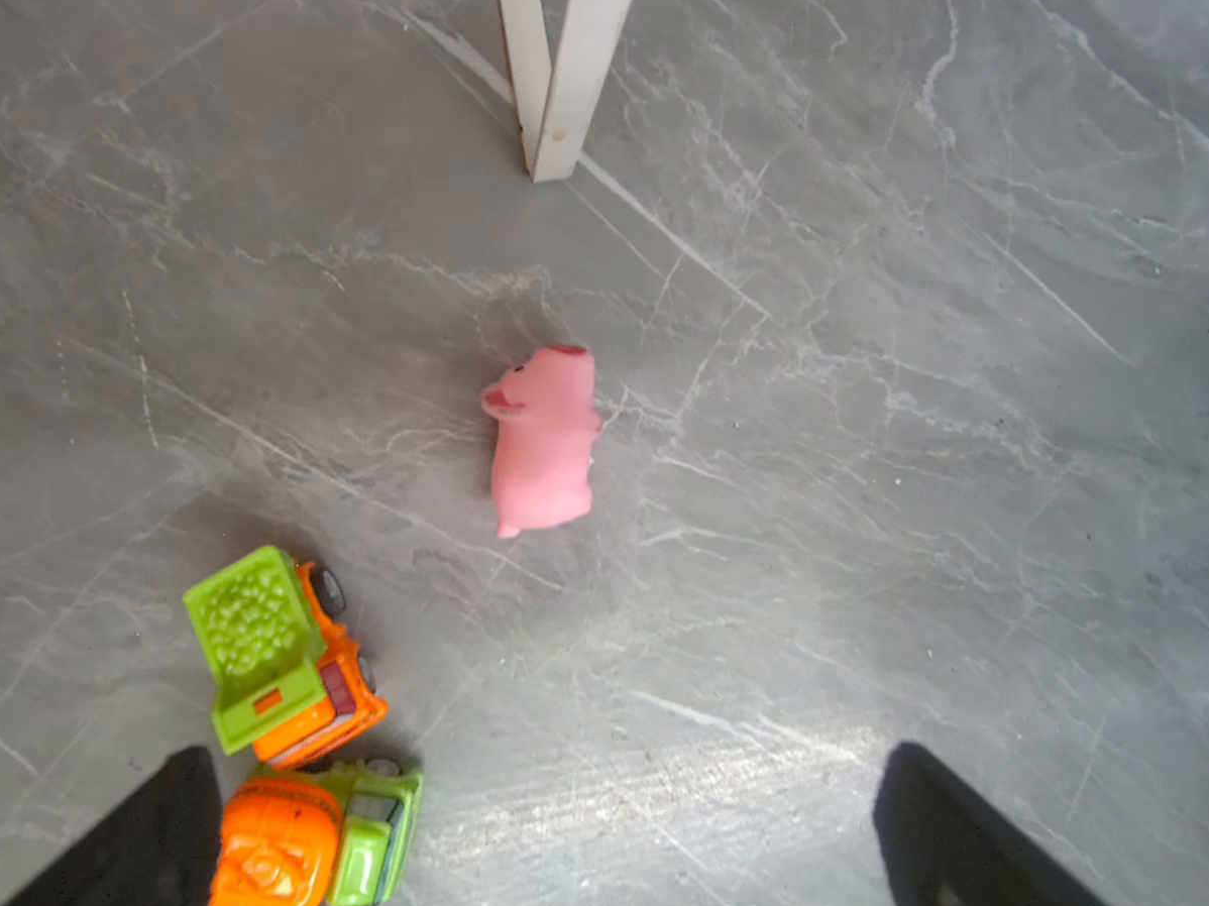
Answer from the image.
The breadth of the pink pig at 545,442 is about 27 mm.
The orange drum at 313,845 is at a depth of 158 mm.
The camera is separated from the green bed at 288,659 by 162 mm.
